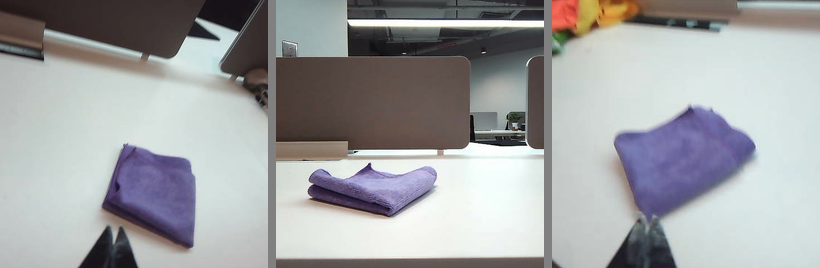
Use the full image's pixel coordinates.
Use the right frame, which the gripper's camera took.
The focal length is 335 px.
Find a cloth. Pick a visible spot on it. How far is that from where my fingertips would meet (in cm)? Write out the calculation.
Where the fingertips would meet: at (649, 221), depth ~ 9.6 cm
Cloth: at (680, 154), depth ~ 46.4 cm
Ahead = object depth - fingertip depth = 46.4 - 9.6 = 36.8 cm
Right of the fingertips ~ 0.9 cm
Down from the fingertips ~ 5.1 cm
Total distance = sqrt(ahead**2 + right**2 + down**2) = sqrt(36.8**2 + 0.9**2 + 5.1**2) = 37.2 cm
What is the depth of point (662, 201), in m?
0.398
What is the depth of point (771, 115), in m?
0.503
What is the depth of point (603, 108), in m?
0.635
